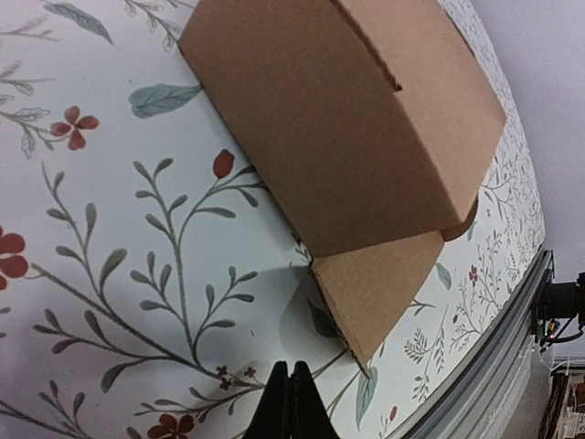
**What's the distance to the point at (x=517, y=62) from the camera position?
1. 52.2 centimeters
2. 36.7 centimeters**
1

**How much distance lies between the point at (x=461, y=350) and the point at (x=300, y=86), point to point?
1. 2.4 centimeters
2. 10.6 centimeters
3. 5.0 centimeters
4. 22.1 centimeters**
4

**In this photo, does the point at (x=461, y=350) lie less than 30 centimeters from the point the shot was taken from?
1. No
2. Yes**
2

